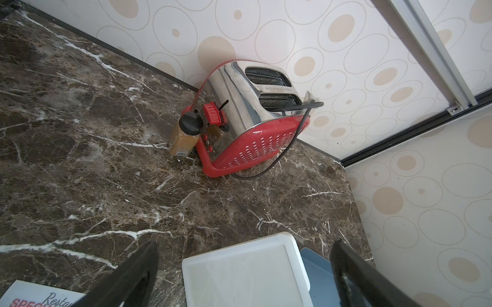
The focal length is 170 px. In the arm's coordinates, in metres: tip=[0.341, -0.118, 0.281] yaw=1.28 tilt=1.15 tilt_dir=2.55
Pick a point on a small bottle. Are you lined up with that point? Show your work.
Small bottle: pixel (185, 134)
Going straight down, the gripper lands at: (153, 268)
Gap right in the picture ~ -0.014 m (measured in the arm's xy plane; from this camera angle, the point appears right of the landing spot)
Gap up in the picture ~ 0.195 m
Picture right, in the arm's axes = (cos(yaw), sin(yaw)) = (cos(1.28), sin(1.28)) = (0.287, 0.958)
Picture up, in the arm's axes = (-sin(yaw), cos(yaw)) = (-0.958, 0.287)
Move = gap right * picture right + gap up * picture up = -0.014 * (0.287, 0.958) + 0.195 * (-0.958, 0.287) = (-0.191, 0.043) m
Target = tip + move = (0.341, -0.118) + (-0.191, 0.043) = (0.150, -0.075) m
Distance to move = sqrt((-0.191)**2 + 0.043**2) = 0.196 m
Lined up (within 0.02 m)? 0.196 >= 0.02, so no
